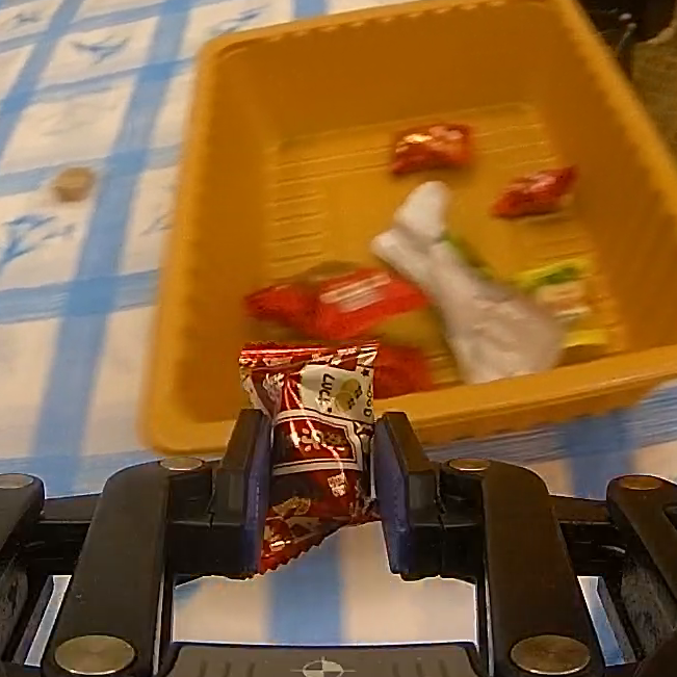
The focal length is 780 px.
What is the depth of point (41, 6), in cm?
72.6
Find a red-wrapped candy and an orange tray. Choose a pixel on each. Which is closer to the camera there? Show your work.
Red-wrapped candy: at (534, 193), depth ≈ 37.2 cm
Orange tray: at (285, 184), depth ≈ 44.0 cm
Depths: 37.2 < 44.0
Answer: red-wrapped candy
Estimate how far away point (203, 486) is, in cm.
9.7
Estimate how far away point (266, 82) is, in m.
0.45
